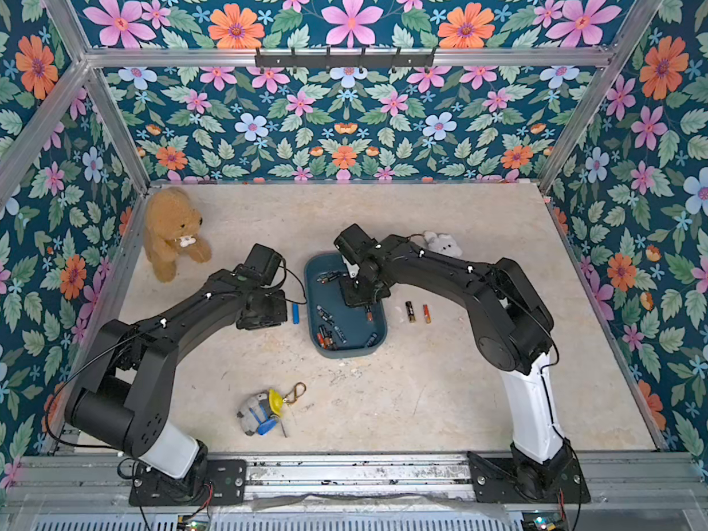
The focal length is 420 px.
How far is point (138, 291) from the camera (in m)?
1.01
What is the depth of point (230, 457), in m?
0.78
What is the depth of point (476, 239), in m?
1.10
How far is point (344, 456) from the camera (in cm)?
78.6
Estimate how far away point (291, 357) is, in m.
0.91
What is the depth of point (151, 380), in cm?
44.8
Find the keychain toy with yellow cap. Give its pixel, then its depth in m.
(259, 412), 0.786 m
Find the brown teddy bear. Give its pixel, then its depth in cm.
(172, 224), 91.1 cm
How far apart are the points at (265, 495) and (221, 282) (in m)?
0.41
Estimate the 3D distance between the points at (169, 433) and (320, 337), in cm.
40.9
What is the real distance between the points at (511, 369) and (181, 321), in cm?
43.1
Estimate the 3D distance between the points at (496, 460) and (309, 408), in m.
0.36
